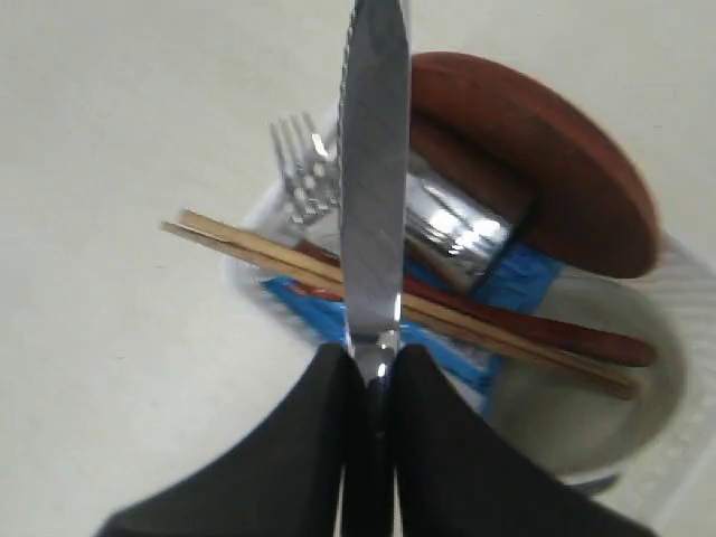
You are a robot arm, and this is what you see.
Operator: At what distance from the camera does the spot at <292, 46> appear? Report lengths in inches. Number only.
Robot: 13.8
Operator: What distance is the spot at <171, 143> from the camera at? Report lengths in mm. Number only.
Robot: 351
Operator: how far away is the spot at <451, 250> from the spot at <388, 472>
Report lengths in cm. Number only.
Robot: 15.8
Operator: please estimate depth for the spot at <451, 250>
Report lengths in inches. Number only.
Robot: 10.0
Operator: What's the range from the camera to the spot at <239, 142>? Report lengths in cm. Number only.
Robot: 34.9
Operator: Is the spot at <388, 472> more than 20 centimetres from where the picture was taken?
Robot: no
